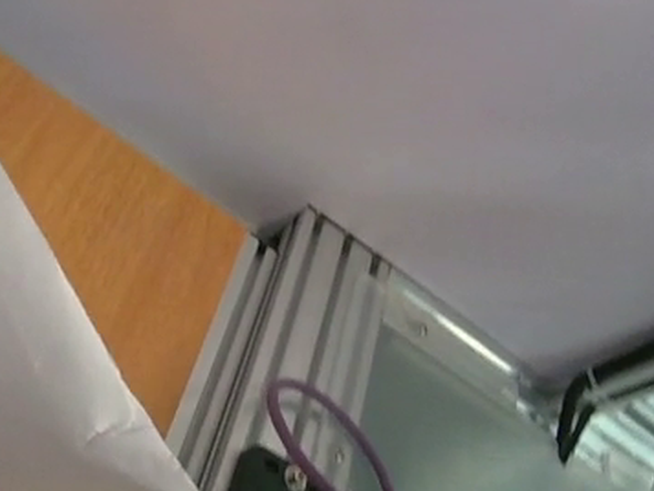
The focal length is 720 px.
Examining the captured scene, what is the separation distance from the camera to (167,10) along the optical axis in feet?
1.573

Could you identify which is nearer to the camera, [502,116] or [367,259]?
[502,116]

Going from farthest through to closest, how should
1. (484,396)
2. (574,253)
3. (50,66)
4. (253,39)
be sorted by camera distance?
(484,396) → (574,253) → (50,66) → (253,39)

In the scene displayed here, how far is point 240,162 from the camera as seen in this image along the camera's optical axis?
1.838 ft

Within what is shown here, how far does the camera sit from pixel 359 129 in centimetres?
52.2

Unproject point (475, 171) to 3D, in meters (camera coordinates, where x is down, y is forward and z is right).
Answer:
(-0.052, 0.531, 0.103)

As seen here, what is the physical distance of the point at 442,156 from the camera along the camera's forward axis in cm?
52.7

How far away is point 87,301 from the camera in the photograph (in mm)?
409

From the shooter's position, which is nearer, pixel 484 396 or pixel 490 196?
pixel 490 196

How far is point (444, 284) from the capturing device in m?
0.615

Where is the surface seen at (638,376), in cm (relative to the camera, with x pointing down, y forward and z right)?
(10.6, 60.5, 24.7)

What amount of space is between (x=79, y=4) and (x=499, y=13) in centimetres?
27.3

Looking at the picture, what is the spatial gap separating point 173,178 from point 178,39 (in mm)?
95

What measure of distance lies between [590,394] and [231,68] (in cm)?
40.0

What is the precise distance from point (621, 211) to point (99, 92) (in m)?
0.384

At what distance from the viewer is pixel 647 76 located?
46.1cm

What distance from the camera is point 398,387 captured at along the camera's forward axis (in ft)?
1.787

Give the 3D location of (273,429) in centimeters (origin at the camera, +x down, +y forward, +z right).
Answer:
(11.7, 44.8, -3.4)

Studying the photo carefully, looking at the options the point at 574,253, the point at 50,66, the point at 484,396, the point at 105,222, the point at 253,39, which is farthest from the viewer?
the point at 484,396

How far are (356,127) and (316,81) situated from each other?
0.147ft

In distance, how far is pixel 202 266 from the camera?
1.580ft

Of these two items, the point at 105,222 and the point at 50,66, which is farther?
the point at 50,66

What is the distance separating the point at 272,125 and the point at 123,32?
0.123 metres
